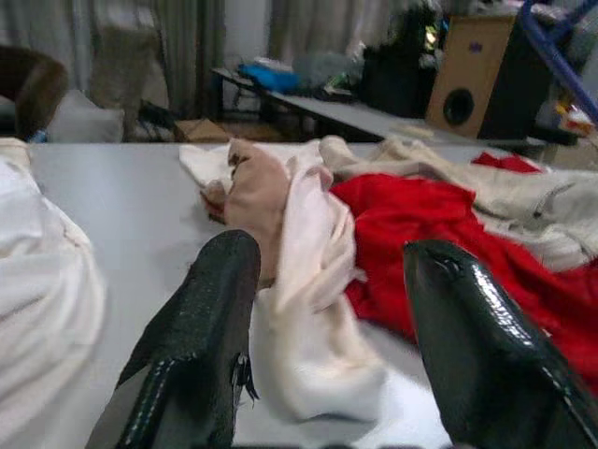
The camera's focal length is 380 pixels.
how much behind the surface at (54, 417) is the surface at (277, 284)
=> 8.0 cm
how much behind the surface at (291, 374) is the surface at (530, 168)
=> 48.0 cm
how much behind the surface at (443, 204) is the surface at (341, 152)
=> 19.5 cm
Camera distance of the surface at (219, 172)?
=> 53.9 cm
